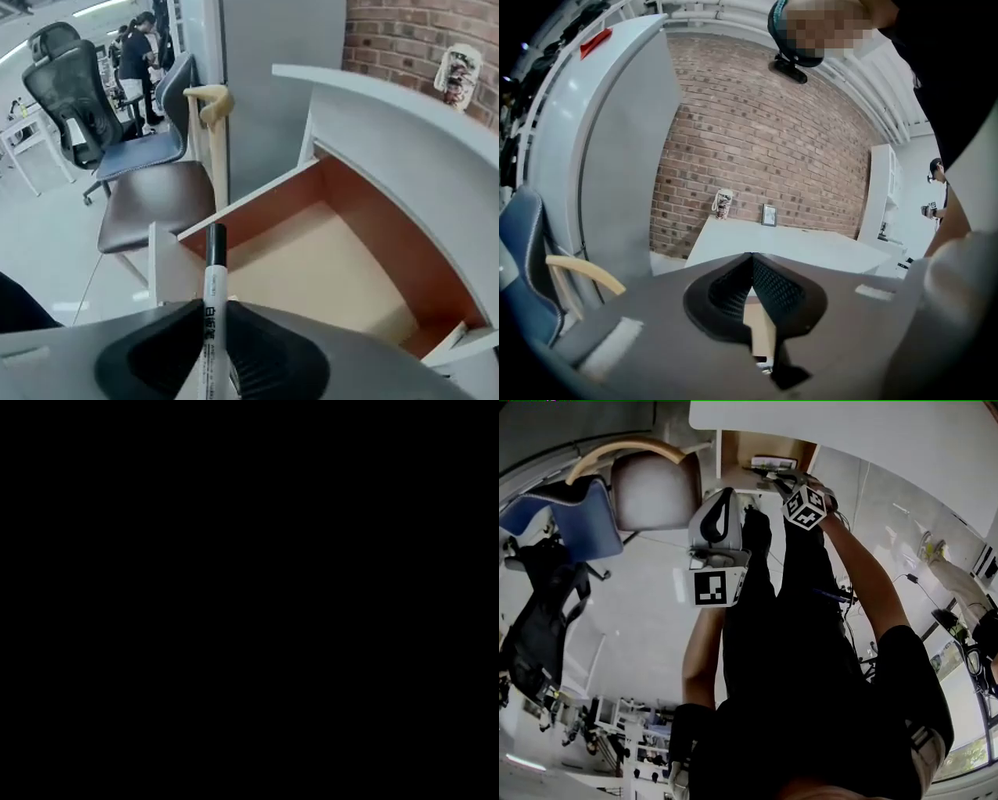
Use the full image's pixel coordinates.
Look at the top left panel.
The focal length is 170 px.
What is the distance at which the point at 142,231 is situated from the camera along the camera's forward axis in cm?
33.8

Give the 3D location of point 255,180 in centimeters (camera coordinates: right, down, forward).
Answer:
(2.9, -8.8, 78.6)

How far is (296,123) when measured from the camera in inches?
26.88

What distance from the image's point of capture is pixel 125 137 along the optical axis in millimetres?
803

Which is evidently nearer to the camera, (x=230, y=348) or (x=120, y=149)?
(x=230, y=348)

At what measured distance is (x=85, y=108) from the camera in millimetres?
577

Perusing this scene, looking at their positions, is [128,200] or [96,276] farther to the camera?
[96,276]

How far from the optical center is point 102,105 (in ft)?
2.038

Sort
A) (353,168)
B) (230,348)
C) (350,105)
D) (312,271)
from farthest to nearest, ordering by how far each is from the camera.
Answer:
(312,271), (353,168), (350,105), (230,348)

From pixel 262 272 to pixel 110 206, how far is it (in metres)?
0.446

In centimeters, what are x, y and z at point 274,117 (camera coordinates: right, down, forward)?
(9.8, -30.7, 63.0)

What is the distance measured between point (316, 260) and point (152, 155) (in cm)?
65.9

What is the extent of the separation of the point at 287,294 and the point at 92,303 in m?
0.861

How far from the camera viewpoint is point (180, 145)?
2.041 feet

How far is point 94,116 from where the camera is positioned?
24.58 inches

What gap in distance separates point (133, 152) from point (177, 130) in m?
0.244

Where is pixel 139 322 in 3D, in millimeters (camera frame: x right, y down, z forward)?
(-46, 54, 55)

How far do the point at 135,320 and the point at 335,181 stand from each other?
0.925 ft

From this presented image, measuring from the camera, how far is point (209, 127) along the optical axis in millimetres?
254

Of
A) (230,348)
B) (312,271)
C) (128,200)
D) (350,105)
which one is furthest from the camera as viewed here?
(128,200)

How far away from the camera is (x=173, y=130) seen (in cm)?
59.1

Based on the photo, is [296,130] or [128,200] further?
[296,130]

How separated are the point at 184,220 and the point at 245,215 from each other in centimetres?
19.2
